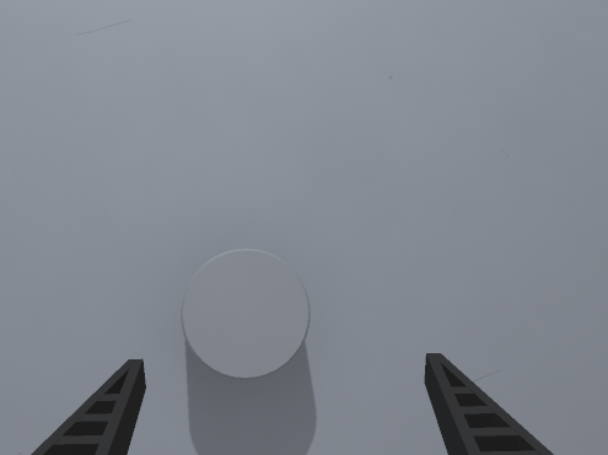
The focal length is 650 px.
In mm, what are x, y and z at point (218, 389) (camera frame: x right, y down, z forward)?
(-38, 71, 284)

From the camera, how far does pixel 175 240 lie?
290mm

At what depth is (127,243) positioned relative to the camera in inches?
11.30

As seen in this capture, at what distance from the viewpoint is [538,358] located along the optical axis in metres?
0.307

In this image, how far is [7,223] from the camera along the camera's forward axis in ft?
0.921

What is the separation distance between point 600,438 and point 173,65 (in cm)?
26.2

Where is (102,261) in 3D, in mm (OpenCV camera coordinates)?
(-90, 15, 284)

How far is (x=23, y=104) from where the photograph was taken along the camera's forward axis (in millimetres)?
289

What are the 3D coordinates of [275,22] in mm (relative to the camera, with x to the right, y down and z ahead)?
(-14, -101, 313)

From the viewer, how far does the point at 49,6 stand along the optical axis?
11.73 inches

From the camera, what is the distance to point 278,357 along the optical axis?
258 millimetres

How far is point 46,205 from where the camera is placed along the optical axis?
284 millimetres

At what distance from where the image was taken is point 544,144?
32.4cm
